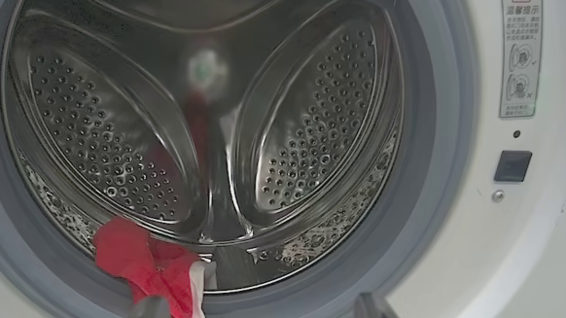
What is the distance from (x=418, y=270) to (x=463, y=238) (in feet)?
0.108

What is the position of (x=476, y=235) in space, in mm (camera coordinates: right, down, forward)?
(117, 47, 292)

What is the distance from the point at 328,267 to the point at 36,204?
7.72 inches

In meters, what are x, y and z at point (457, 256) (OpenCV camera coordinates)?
(0.108, 0.061, 0.296)

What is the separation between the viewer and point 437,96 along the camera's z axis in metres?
0.260

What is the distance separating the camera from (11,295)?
279 mm

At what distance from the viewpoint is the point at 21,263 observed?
27.5 cm

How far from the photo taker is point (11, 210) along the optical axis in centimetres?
27.0

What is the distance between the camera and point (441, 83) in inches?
10.15

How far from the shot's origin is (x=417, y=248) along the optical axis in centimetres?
28.9

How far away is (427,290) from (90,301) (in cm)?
21.6

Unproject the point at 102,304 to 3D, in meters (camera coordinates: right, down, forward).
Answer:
(-0.118, 0.096, 0.297)

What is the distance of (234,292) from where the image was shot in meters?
0.326

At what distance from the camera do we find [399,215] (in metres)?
0.286

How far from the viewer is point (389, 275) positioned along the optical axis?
11.58 inches
